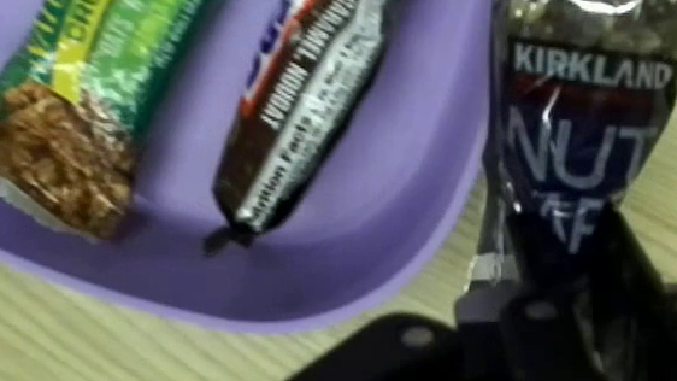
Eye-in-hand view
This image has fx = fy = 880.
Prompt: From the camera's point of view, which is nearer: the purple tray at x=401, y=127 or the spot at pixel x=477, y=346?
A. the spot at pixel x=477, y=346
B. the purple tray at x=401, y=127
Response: A. the spot at pixel x=477, y=346

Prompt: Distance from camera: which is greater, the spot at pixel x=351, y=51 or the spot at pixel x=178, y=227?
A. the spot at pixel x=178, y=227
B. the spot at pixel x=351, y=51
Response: A. the spot at pixel x=178, y=227

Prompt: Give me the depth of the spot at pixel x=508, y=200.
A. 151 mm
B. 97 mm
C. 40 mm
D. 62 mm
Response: A. 151 mm

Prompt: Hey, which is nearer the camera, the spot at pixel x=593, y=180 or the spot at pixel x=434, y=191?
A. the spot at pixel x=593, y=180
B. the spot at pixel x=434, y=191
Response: A. the spot at pixel x=593, y=180

